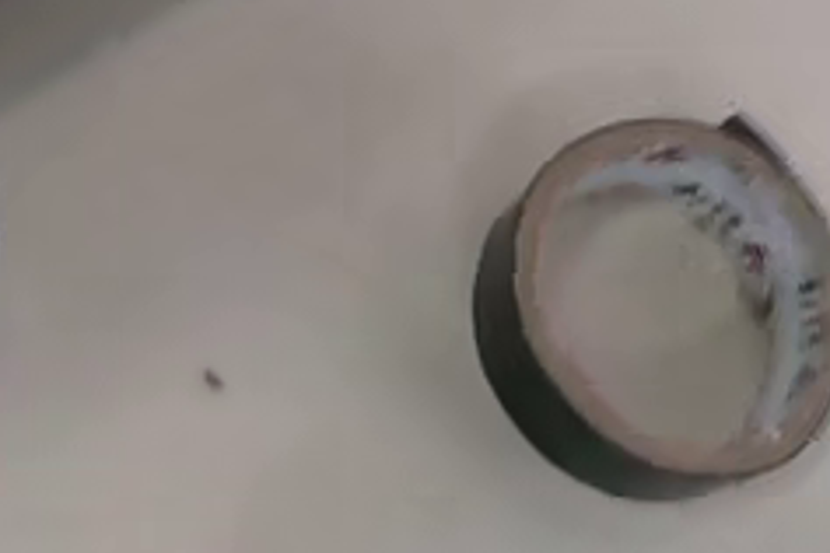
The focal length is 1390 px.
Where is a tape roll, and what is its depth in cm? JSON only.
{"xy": [712, 173], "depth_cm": 20.5}
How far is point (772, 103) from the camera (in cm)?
23.0
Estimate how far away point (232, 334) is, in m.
0.192
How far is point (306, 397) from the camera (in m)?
0.191
